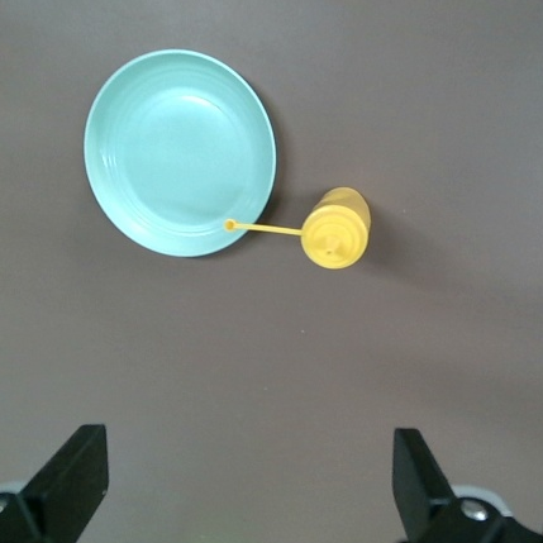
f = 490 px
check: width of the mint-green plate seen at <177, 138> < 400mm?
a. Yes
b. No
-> a
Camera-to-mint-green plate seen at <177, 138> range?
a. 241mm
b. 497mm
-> b
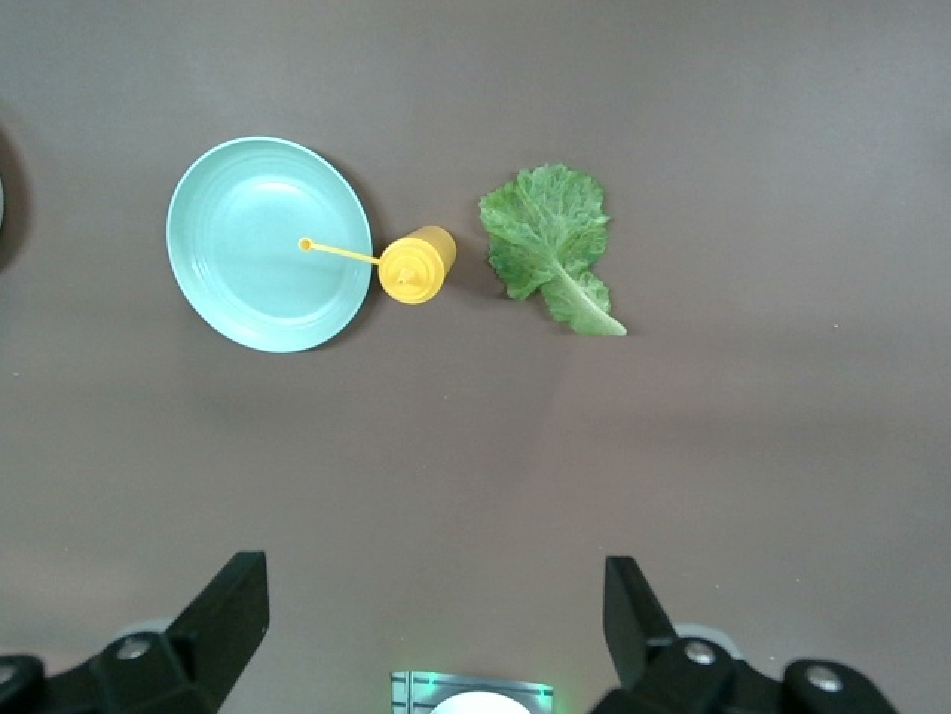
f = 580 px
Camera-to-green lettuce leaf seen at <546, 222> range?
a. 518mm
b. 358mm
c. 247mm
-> a
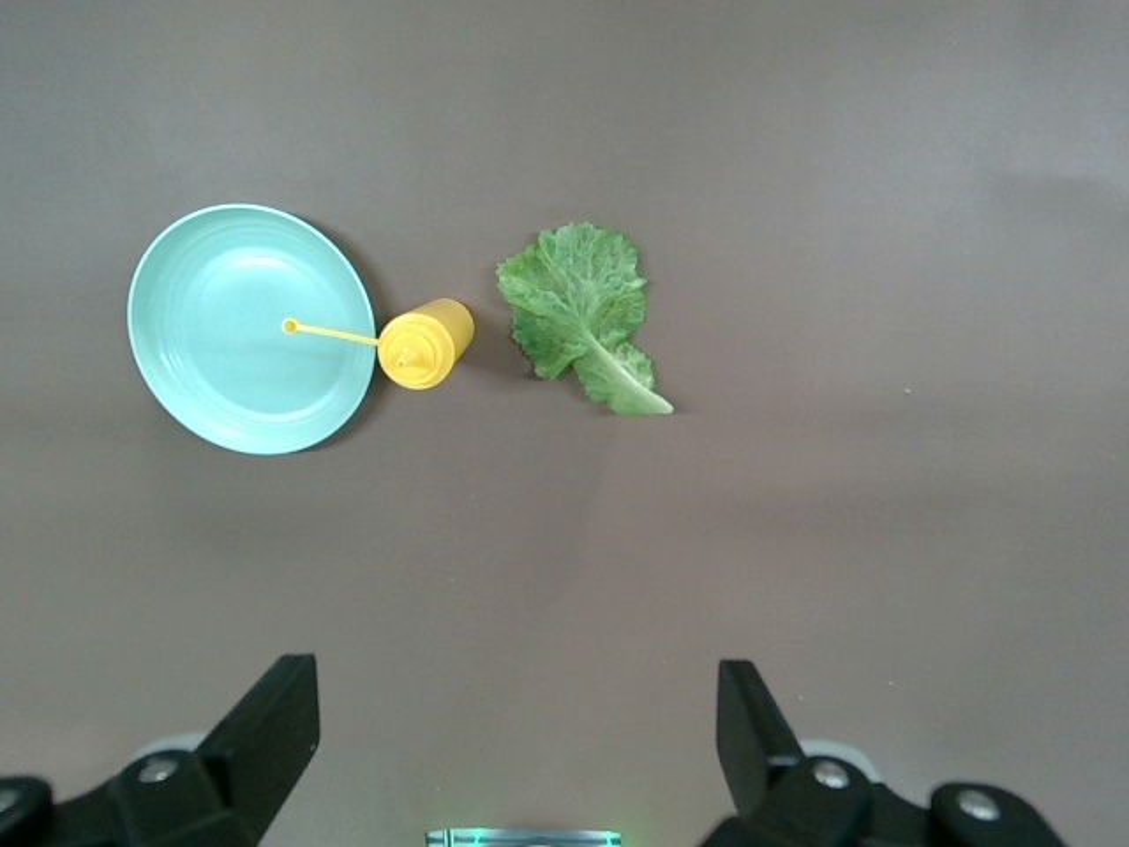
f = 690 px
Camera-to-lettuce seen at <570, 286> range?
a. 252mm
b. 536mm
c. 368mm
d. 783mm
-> b
